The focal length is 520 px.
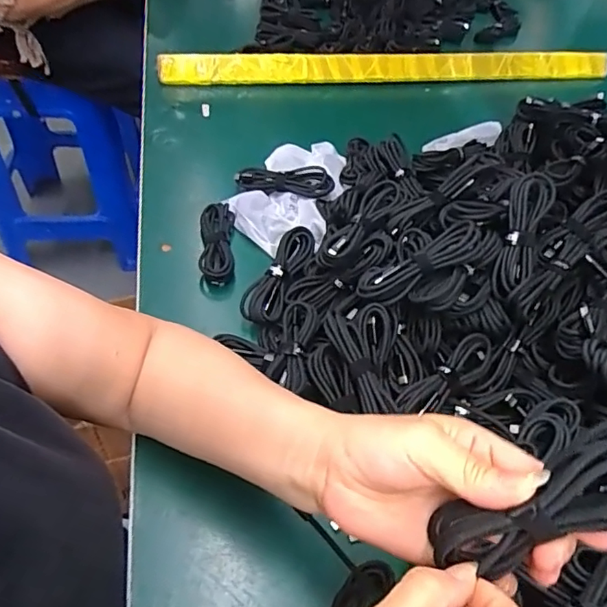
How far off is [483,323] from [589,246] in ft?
0.430

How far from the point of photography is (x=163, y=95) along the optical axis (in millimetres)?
754

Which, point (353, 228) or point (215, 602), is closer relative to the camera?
point (215, 602)

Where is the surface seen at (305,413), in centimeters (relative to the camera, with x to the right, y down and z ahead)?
(0.1, 6.5, 30.8)

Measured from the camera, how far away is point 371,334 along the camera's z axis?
0.451m

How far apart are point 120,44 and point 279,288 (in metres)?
0.849

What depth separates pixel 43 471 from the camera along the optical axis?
283 millimetres

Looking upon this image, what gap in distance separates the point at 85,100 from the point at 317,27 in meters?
0.564

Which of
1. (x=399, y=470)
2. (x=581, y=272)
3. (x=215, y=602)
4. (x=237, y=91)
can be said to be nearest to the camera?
(x=399, y=470)

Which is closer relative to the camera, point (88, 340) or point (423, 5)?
point (88, 340)

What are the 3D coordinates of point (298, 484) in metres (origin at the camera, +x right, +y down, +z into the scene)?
(-0.003, 0.100, 0.287)

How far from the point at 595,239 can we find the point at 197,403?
1.280 feet

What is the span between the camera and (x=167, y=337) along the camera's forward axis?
39.7 centimetres

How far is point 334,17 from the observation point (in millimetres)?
917

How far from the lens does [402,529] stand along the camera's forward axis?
0.858 feet

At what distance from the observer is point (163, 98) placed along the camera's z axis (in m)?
0.751

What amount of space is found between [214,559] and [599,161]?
56.0 centimetres

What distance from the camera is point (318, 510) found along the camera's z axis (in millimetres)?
286

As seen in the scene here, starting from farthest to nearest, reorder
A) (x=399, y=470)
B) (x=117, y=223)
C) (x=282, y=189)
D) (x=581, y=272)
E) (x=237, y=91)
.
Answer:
1. (x=117, y=223)
2. (x=237, y=91)
3. (x=282, y=189)
4. (x=581, y=272)
5. (x=399, y=470)

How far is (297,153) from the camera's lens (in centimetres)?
66.9

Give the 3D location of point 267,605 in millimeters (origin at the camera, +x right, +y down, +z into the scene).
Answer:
(-26, 218, 375)

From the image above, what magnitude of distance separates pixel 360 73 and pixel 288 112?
12.7 cm

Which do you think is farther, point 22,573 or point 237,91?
point 237,91
